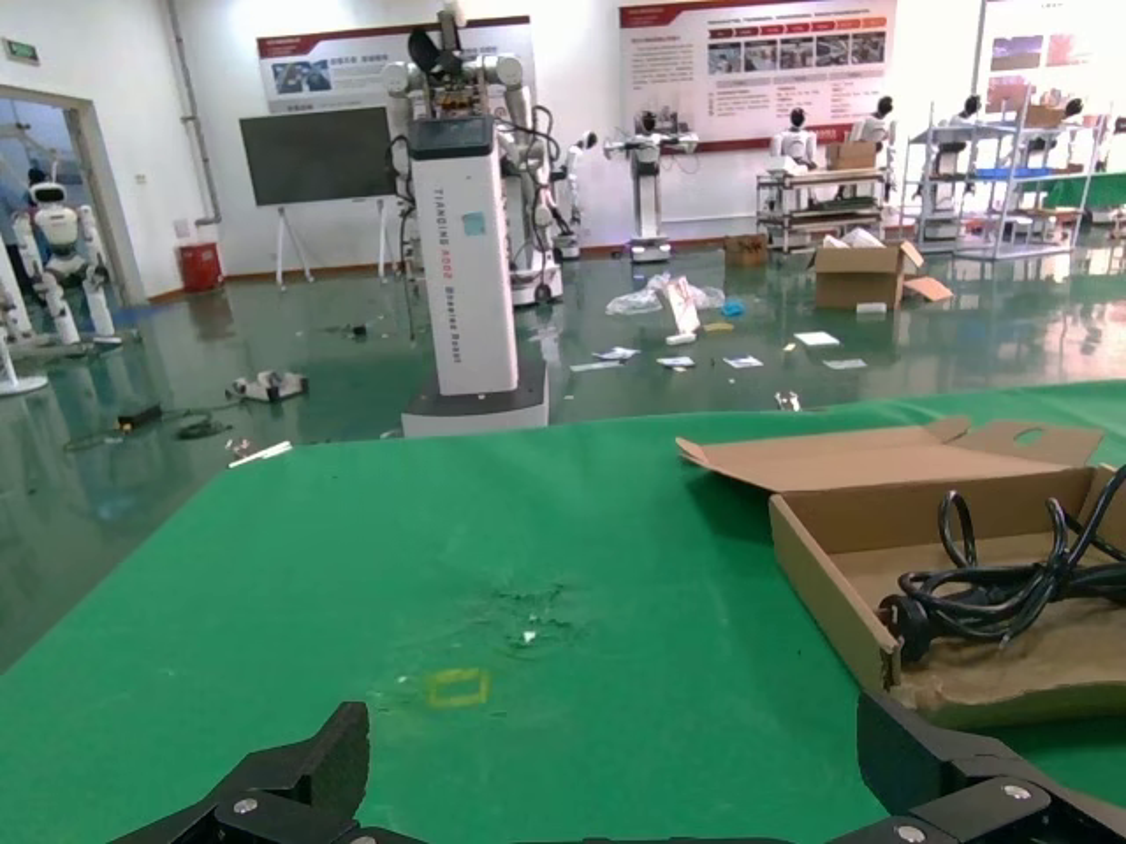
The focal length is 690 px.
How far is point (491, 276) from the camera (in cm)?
228.2
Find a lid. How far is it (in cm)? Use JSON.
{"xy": [940, 449], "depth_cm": 64.8}
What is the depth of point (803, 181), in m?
5.496
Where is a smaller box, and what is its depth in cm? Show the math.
Pixel: (854, 153)
Opposite edges: (827, 156), (875, 156)
Size in the image = 875 - 827 = 48 px
Physical size ≈ 36.3 cm
Distance = focal length · physical size / size in the image = 690 · 36.3 / 48 = 521.8 cm
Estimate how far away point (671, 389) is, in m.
3.241
